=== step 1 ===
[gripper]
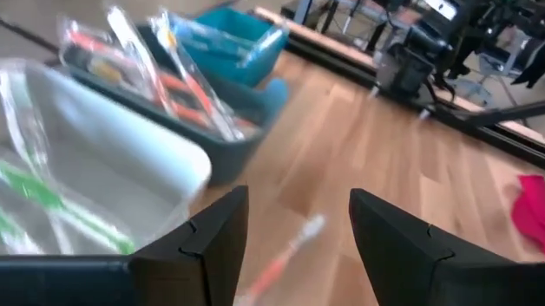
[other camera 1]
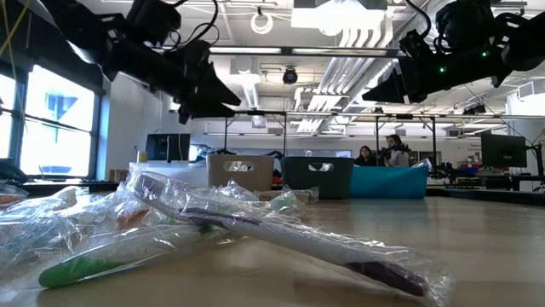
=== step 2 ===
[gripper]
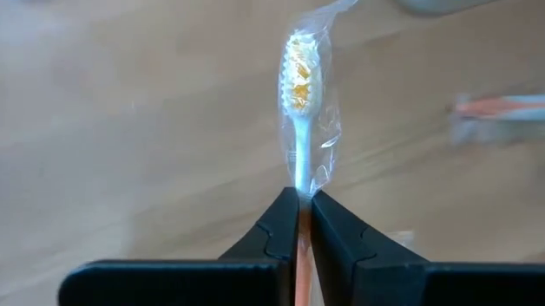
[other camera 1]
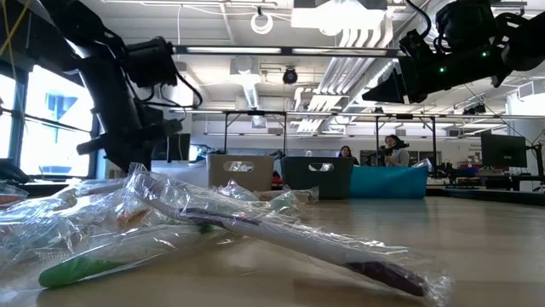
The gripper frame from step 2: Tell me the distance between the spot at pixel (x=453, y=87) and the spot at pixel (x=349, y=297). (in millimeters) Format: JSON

{"answer_mm": 139}

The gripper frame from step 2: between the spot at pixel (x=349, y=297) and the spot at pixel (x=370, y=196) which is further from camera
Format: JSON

{"answer": "spot at pixel (x=370, y=196)"}

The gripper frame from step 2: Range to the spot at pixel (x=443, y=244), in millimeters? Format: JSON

{"answer_mm": 140}

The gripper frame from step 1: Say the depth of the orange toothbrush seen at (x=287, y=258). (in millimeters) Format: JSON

{"answer_mm": 259}

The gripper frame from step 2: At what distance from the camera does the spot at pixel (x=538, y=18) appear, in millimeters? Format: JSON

{"answer_mm": 163}

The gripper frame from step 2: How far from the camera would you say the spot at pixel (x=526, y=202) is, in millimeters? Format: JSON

{"answer_mm": 150}

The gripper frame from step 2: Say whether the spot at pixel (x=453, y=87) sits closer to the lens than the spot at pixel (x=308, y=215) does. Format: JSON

{"answer": false}

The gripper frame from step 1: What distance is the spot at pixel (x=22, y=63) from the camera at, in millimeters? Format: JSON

{"answer_mm": 226}

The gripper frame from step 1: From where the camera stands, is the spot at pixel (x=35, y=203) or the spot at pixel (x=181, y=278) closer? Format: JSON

{"answer": "spot at pixel (x=181, y=278)"}

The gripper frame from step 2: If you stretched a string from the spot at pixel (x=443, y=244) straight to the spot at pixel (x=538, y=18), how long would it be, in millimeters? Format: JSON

{"answer_mm": 145}

